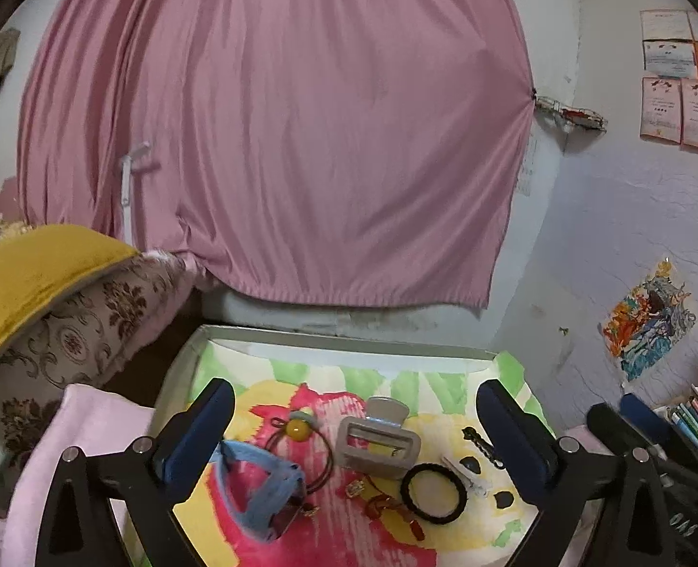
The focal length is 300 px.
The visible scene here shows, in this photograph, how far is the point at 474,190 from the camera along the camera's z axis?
1.020 m

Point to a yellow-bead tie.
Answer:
(296, 427)

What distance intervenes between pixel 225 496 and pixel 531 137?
1.378 meters

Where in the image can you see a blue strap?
(259,486)

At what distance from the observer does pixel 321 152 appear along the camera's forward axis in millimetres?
960

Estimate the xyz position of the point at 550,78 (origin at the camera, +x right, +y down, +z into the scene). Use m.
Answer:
(0.844, -0.893, 0.818)

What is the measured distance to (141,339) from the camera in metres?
0.602

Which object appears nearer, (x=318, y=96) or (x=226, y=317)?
(x=318, y=96)

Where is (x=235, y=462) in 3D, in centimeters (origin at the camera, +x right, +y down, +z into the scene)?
(-8.1, 12.5, 17.1)

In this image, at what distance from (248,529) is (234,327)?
194 mm

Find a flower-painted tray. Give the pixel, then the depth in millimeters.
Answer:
(341, 344), 301 millimeters

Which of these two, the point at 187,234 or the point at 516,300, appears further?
the point at 516,300

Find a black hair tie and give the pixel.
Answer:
(434, 492)

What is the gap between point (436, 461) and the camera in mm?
208

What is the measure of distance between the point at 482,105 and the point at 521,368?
0.991 metres

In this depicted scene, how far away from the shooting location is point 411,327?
51.59 inches

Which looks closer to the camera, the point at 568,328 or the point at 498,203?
the point at 568,328

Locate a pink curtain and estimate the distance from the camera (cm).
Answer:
[274,131], 91.7 cm

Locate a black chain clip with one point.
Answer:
(482, 443)

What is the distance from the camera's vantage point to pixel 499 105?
864 millimetres

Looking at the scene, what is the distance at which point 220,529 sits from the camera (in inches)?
4.86

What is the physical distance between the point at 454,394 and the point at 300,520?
213 millimetres

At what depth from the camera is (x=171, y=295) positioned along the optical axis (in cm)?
77.8
